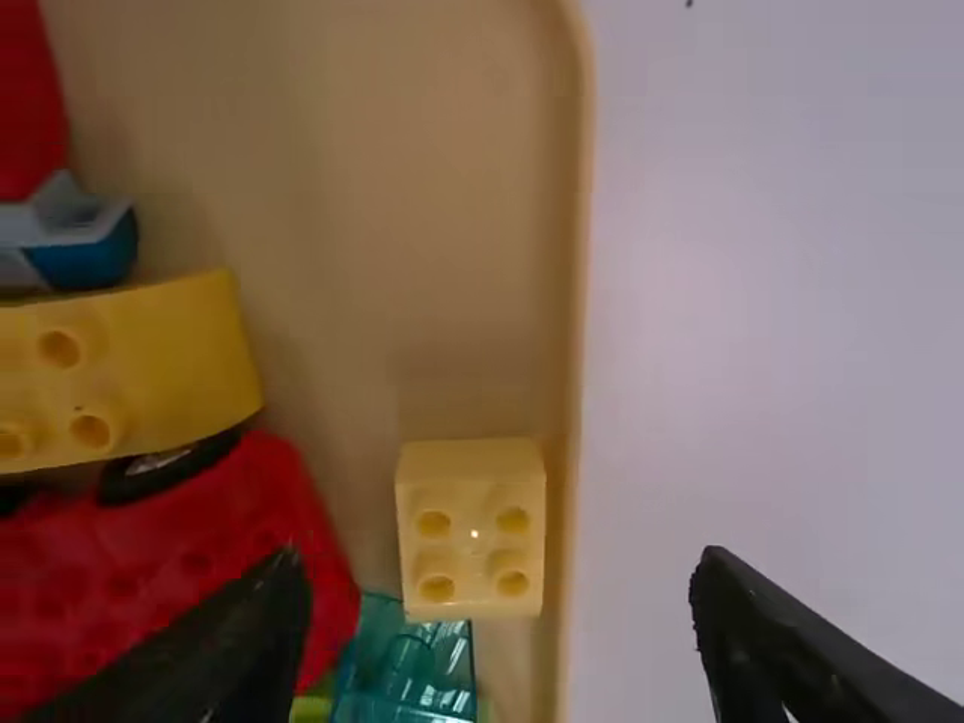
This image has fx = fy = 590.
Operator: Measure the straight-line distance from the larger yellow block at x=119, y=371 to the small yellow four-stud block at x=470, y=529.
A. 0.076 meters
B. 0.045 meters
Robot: A. 0.076 meters
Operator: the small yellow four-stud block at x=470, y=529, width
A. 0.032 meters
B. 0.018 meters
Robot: A. 0.032 meters
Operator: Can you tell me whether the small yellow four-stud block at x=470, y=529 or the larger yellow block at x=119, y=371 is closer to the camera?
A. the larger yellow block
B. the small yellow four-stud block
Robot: A. the larger yellow block
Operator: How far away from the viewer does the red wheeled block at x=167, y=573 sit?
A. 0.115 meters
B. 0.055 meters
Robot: A. 0.115 meters
